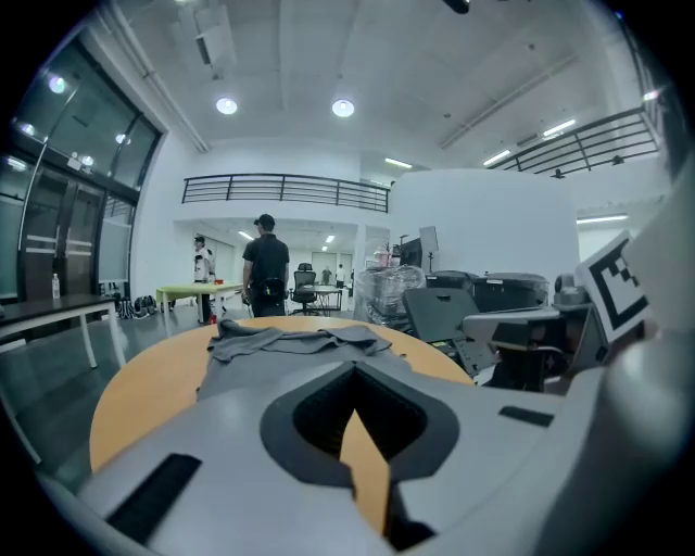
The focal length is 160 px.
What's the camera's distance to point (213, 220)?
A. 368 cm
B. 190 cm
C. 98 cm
A. 368 cm
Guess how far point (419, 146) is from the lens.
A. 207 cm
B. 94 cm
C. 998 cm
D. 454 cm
D. 454 cm
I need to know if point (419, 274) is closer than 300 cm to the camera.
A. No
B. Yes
B. Yes
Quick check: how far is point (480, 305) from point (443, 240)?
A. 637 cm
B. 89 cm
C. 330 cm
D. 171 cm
D. 171 cm
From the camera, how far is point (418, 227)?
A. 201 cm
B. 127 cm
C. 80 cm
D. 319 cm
D. 319 cm
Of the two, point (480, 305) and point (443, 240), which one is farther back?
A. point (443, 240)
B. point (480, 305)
A. point (443, 240)
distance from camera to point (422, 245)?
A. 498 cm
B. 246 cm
B. 246 cm
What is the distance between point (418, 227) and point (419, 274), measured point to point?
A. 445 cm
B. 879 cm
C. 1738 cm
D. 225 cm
D. 225 cm
